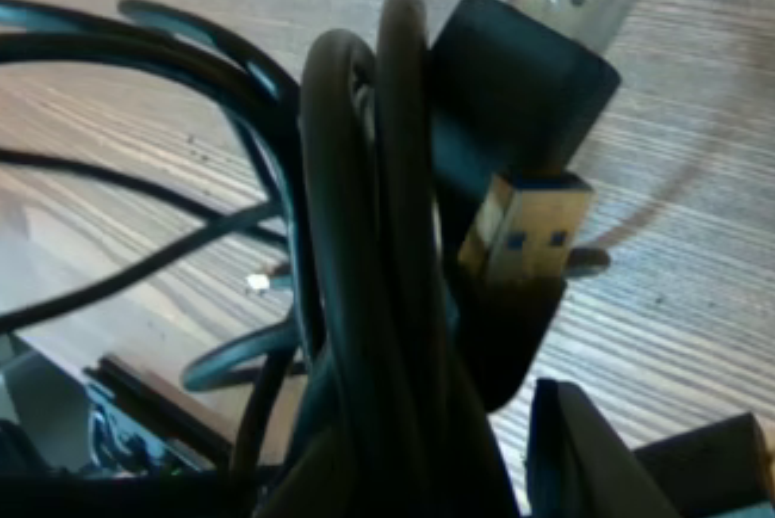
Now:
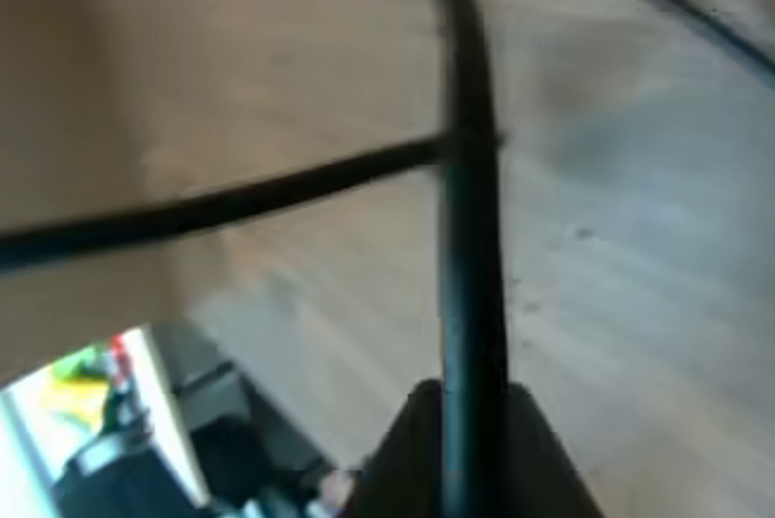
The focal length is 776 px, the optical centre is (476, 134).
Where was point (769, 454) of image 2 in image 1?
hidden
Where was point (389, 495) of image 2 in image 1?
on the gripper
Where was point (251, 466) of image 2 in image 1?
[19, 467]
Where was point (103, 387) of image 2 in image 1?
out of view
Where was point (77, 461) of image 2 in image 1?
out of view
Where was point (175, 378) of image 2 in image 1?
out of view
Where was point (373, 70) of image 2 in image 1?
out of view
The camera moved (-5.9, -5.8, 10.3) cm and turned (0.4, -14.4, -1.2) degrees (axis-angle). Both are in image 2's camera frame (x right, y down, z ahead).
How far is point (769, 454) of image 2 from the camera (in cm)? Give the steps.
Match in image 1: hidden, so can't triangulate
Depth by eye ≈ 24.4 cm
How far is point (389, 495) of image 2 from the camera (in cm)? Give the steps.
Match in image 1: it moves with the camera, so can't triangulate
Depth by eye ≈ 6.5 cm
